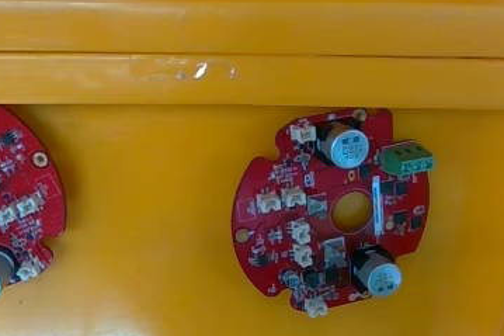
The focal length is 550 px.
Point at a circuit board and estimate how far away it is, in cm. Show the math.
Position in the image: (277, 217)
Endpoints: (240, 262), (389, 174)
Apparent size = sqrt((389 - 240)^2 + (262 - 174)^2) = 173 px
Real size ≈ 7.4 cm
Distance = focal length * real size / apparent size = 550 * 7.4 / 173 = 23.5 cm
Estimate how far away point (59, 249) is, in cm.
25.1
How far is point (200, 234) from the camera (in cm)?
25.0
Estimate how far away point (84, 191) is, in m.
0.242
